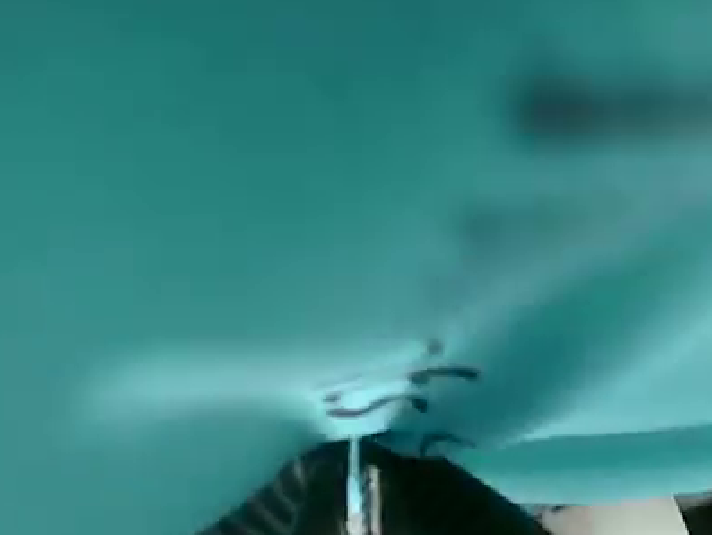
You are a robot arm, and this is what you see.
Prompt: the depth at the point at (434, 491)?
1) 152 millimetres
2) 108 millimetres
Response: 2

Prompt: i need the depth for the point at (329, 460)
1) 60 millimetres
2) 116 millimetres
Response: 2

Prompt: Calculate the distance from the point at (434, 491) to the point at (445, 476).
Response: 4 millimetres.

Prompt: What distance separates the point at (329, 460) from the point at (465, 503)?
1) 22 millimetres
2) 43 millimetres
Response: 1

